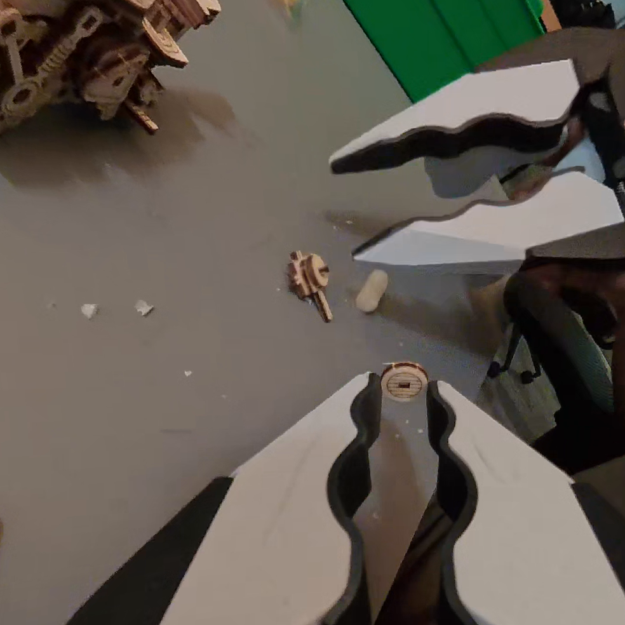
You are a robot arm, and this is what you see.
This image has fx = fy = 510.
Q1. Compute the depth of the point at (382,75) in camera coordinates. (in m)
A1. 0.418

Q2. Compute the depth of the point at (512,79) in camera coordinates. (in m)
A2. 0.212

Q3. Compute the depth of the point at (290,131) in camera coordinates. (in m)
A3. 0.273

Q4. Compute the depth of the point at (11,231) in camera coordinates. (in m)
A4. 0.147

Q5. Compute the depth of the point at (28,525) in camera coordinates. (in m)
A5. 0.111

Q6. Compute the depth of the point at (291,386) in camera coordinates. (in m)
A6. 0.184

